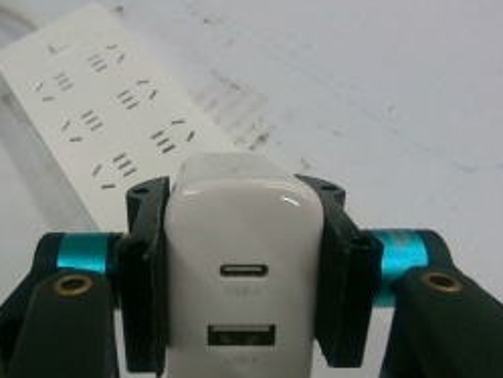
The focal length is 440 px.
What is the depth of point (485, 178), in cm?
24.1
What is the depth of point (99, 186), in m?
0.237
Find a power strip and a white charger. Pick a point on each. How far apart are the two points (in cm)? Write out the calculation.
Power strip: pixel (102, 108), depth ≈ 26.4 cm
White charger: pixel (243, 286), depth ≈ 9.5 cm
Gap in the image plane ≈ 11.1 cm
Depth gap = 26.4 - 9.5 = 16.9 cm
Distance = sqrt(gap in the image plane^2 + depth gap^2) = sqrt(11.1^2 + 16.9^2) = 20.2 cm
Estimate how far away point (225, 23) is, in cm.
33.1
